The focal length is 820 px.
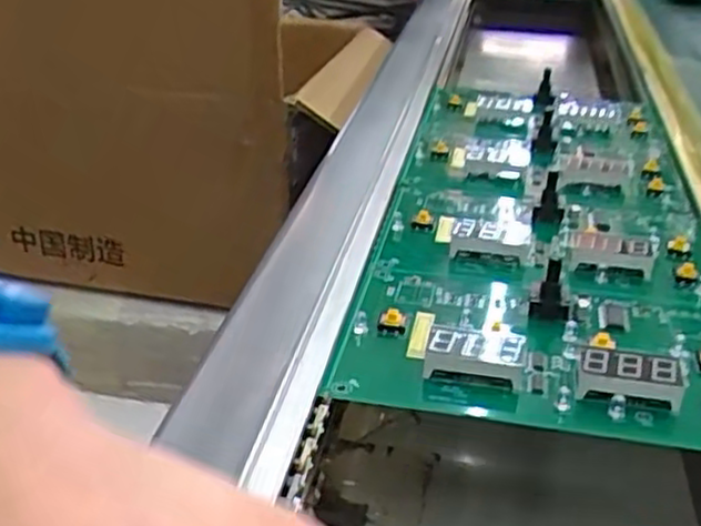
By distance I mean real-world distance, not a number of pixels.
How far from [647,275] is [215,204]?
0.452 metres

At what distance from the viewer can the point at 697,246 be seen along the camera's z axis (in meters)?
0.421

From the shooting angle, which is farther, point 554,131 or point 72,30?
point 72,30

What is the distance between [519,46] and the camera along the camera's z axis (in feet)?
4.589

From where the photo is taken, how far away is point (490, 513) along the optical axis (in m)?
0.400

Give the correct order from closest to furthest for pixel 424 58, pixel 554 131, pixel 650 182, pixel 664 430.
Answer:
pixel 664 430
pixel 650 182
pixel 554 131
pixel 424 58

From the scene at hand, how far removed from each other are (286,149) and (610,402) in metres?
0.442

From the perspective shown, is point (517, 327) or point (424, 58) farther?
point (424, 58)

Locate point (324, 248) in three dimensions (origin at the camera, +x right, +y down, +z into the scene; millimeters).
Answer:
(-21, -12, 648)

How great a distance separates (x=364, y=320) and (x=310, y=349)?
28 millimetres

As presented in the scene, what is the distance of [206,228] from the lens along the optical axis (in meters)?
0.773

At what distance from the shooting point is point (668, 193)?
0.485 meters

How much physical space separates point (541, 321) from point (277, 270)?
0.365 m

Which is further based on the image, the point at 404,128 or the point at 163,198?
the point at 163,198

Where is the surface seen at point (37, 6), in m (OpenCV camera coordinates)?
(-0.254, -0.208, 0.670)

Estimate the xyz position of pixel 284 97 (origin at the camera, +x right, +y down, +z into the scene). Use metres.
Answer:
(-0.054, -0.136, 0.672)

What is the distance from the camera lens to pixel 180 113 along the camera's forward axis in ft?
2.296

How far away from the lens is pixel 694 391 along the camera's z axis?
1.036 ft

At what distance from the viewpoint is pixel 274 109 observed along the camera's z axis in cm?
67.0

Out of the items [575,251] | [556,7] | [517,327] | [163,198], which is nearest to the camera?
[517,327]

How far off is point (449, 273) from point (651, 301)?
0.312 ft

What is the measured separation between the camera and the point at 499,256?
0.411 meters

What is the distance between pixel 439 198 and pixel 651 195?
0.418 ft
